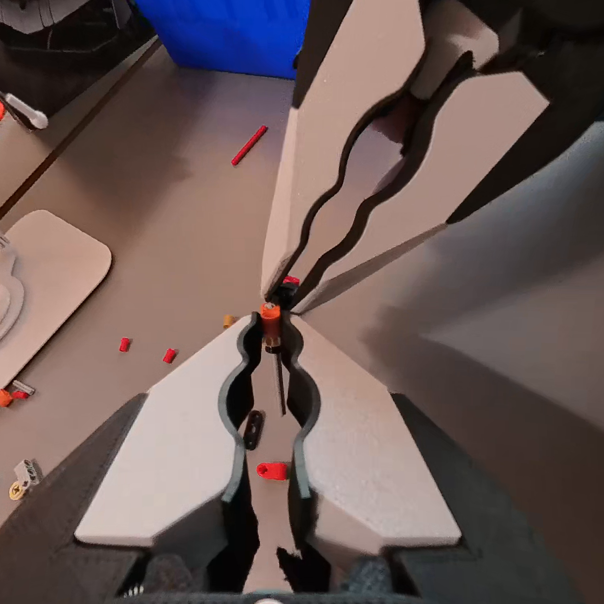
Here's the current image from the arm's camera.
> Give me the depth of the assembly at (288, 284).
6.0 inches.
> What's the distance to the grey table at (159, 196) from the camera position?
14.3 inches.
> What's the range from the camera to the red axle at (248, 145)?
14.2 inches.
> Compared with pixel (211, 138), is the small orange connector at (269, 315) farther from the camera? True or false?
False.
> For this image, determine the depth of pixel (73, 528).
2.2 inches.
